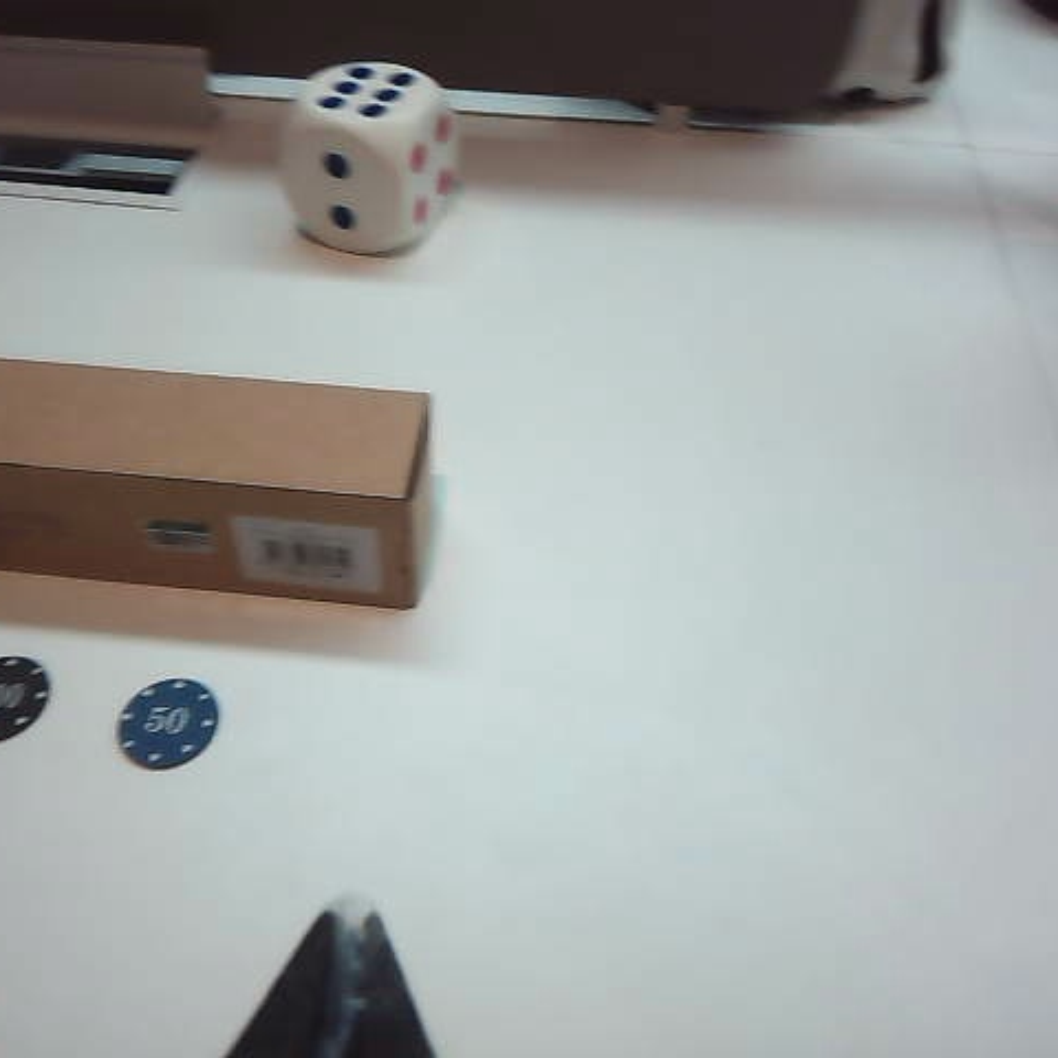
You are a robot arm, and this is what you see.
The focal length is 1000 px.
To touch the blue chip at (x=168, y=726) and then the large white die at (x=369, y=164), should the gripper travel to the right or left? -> right
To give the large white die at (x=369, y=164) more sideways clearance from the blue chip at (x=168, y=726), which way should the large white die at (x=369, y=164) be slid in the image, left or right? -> right
